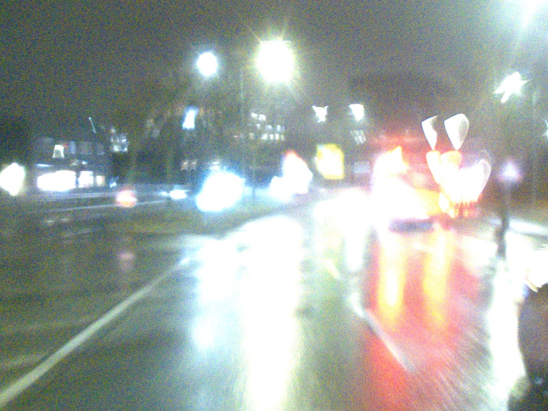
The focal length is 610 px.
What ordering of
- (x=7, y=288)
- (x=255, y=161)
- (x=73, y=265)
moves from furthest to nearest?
(x=255, y=161)
(x=73, y=265)
(x=7, y=288)

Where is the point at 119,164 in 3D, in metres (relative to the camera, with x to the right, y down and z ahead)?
(-6.22, -1.60, 24.90)

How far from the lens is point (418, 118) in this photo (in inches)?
1358

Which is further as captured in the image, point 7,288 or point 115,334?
point 7,288

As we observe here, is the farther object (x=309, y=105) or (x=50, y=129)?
(x=309, y=105)

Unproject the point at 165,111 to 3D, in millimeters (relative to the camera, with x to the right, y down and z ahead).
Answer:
(-4490, -3700, 25453)

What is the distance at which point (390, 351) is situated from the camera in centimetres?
611

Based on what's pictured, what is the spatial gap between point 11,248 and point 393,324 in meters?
11.3

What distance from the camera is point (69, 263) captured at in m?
12.6

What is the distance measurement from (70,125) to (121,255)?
678 inches

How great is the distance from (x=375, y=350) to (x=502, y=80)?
69.3 ft

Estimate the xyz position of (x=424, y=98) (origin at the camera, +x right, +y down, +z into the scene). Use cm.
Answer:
(887, -600, 3585)

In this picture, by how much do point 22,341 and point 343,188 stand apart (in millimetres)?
71359

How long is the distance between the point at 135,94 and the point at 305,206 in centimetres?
5441

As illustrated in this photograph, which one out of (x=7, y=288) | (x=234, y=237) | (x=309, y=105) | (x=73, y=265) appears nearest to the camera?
(x=7, y=288)

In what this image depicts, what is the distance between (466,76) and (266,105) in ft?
51.8

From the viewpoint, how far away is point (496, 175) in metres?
22.6

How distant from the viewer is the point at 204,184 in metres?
24.9

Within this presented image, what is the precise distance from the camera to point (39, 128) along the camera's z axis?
38.0 meters

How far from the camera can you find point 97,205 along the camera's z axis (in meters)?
24.7

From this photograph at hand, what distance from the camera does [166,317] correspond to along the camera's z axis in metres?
7.62

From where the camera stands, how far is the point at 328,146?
76.6m

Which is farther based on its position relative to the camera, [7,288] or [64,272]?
[64,272]
